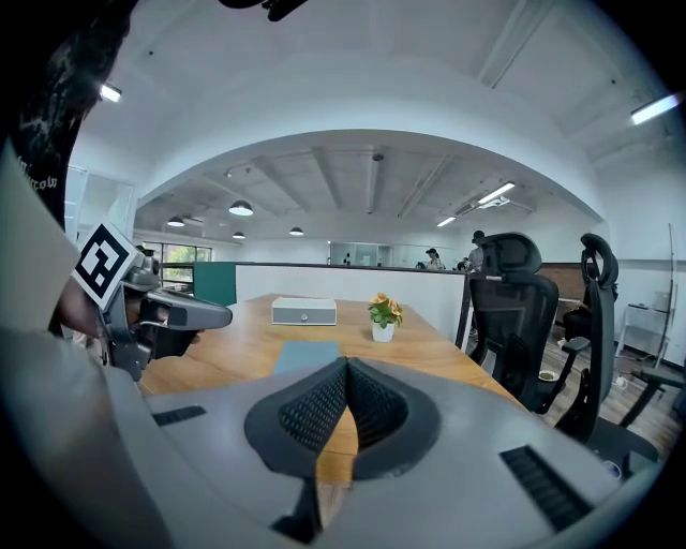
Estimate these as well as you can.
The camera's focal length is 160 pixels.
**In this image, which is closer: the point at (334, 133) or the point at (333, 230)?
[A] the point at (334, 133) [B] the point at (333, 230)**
[A]

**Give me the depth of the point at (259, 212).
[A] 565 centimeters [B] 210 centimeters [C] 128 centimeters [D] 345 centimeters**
[A]

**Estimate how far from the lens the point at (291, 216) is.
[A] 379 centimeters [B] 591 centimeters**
[B]

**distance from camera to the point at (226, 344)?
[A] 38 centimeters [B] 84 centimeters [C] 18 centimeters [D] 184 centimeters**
[A]

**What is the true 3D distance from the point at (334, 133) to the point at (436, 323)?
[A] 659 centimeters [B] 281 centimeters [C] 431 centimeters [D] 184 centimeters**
[D]

